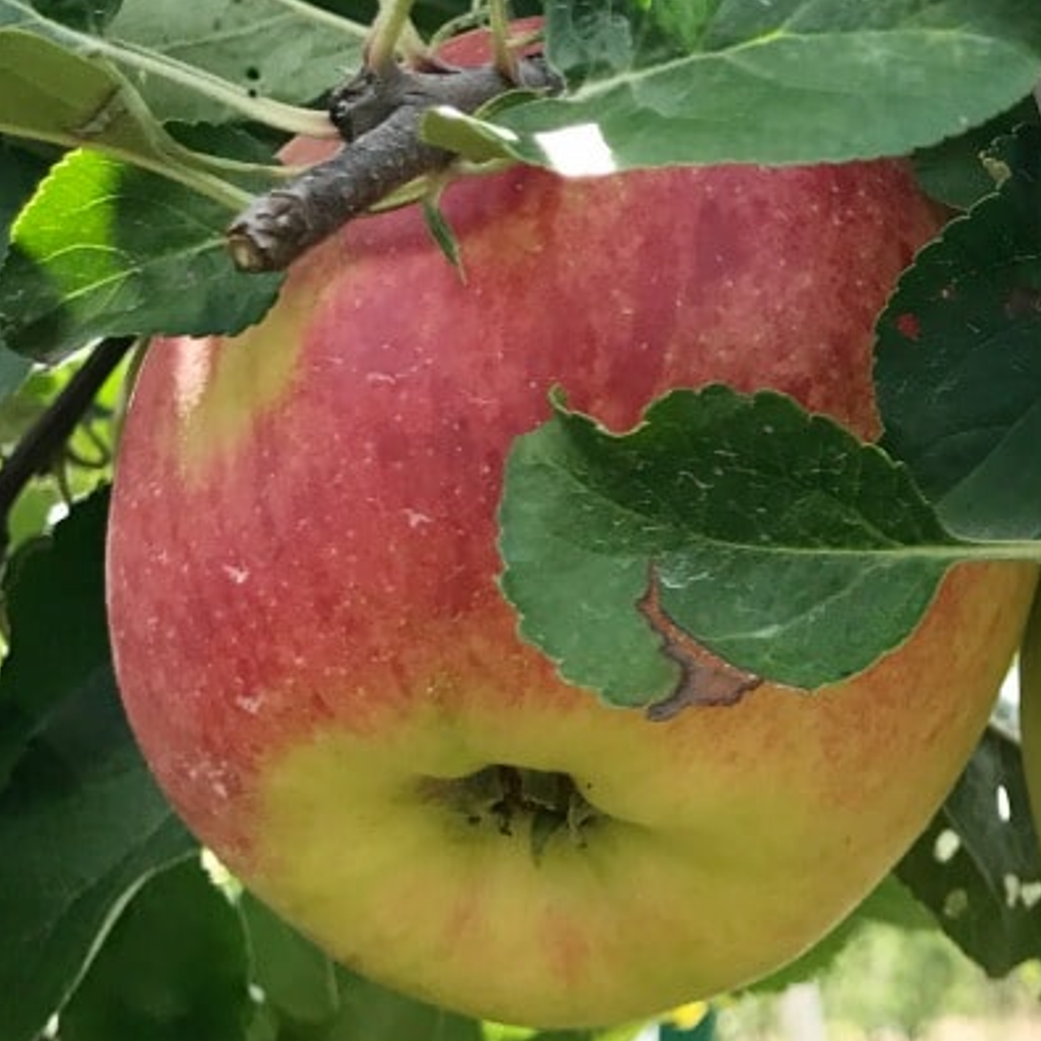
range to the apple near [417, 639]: 41.8cm.
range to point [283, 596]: 42.0cm.
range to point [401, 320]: 41.7cm.
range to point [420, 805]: 44.3cm.
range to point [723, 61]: 36.4cm.
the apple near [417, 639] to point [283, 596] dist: 1.4cm.
